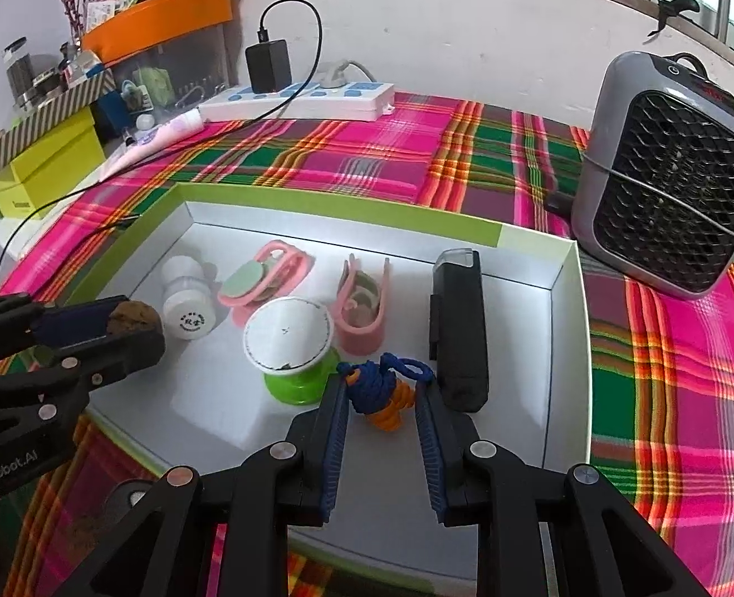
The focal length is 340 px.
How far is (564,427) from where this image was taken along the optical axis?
102mm

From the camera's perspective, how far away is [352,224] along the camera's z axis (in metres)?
0.17

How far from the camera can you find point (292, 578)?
0.09 metres

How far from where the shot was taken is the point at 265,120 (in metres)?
0.35

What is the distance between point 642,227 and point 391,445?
6.58 inches

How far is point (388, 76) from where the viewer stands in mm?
443

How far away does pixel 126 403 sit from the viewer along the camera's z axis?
133mm

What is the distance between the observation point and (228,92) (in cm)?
38.8

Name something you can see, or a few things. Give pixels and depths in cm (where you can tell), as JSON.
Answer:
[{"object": "green spool", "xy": [294, 354], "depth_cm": 11.2}, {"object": "blue-and-orange cord", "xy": [383, 391]}]

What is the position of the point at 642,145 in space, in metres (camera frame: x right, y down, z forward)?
(0.133, -0.075, 0.113)

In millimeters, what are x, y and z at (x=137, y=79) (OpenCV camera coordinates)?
(-370, -348, 371)

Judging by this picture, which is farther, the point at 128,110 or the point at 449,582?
the point at 128,110

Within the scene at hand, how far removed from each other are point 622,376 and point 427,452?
115 millimetres

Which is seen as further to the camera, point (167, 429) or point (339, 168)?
point (339, 168)

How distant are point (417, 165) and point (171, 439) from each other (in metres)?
0.24

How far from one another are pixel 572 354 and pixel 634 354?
0.06 meters

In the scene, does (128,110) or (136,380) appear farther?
(128,110)

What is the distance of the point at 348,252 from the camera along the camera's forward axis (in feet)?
0.61
